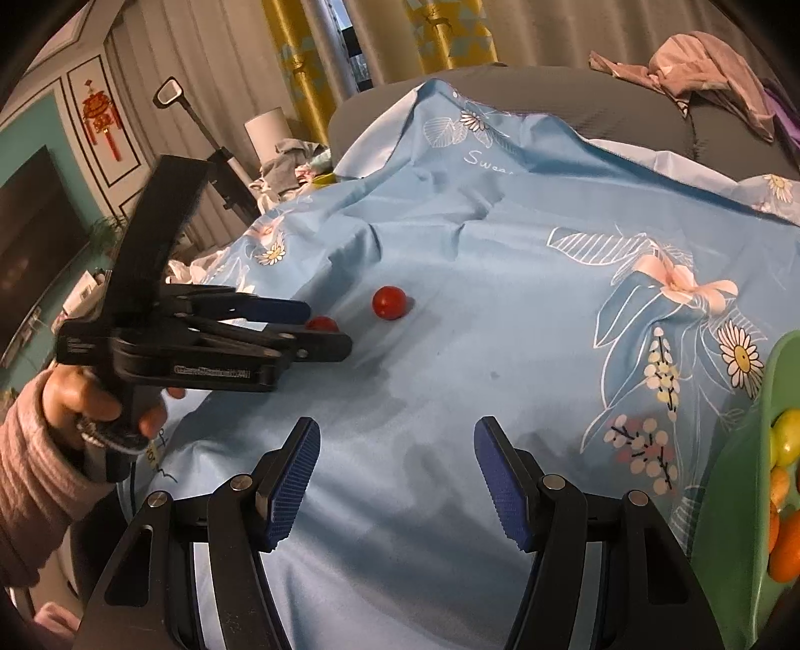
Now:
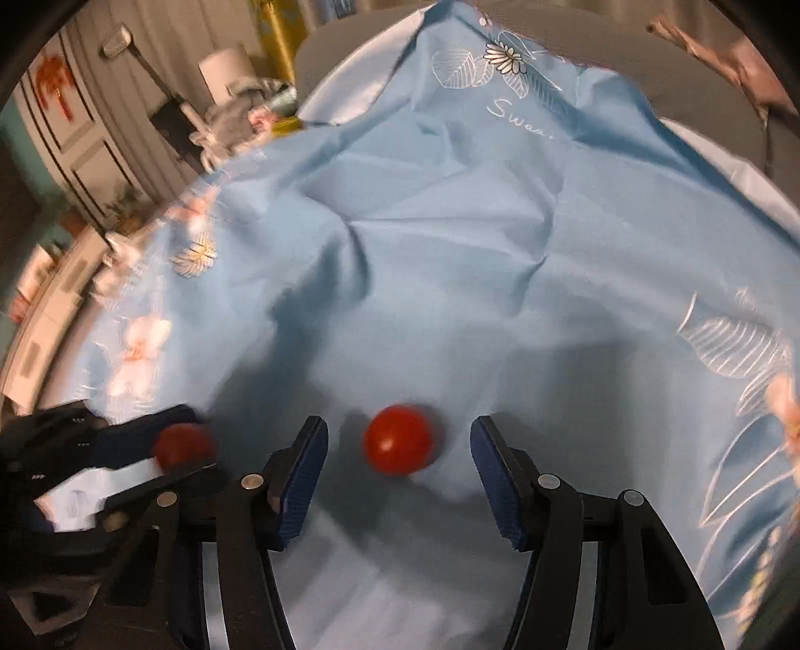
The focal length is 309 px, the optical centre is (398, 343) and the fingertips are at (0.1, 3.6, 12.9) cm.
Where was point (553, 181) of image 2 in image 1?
[495, 196]
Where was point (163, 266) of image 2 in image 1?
[247, 260]
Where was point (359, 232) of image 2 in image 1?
[376, 228]
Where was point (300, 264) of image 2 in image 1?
[344, 241]
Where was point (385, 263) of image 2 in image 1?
[389, 242]
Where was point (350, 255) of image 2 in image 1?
[370, 238]
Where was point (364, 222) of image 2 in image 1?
[378, 223]
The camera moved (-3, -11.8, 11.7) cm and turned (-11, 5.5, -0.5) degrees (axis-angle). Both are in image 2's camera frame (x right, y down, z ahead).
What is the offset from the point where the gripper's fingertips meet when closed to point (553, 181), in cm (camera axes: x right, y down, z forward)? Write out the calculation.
Same point in image 1: (495, 196)
Lens distortion: too large to triangulate
Depth by eye ≈ 19.8 cm
Right of the camera ≈ 12.3 cm
Down from the camera ≈ -12.8 cm
Offset = (right, down, depth) − fingertips = (12.3, -12.8, 19.8) − (0.1, 3.6, 12.9) = (12.2, -16.4, 6.9) cm
Between the fingers? no
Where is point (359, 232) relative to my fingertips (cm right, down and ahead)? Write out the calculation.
Same point in image 1: (376, 228)
Lens distortion: too large to triangulate
Depth by eye ≈ 16.5 cm
Right of the camera ≈ -2.2 cm
Down from the camera ≈ -6.2 cm
Offset = (right, down, depth) − fingertips = (-2.2, -6.2, 16.5) − (0.1, 3.6, 12.9) = (-2.3, -9.8, 3.6) cm
Between the fingers? no
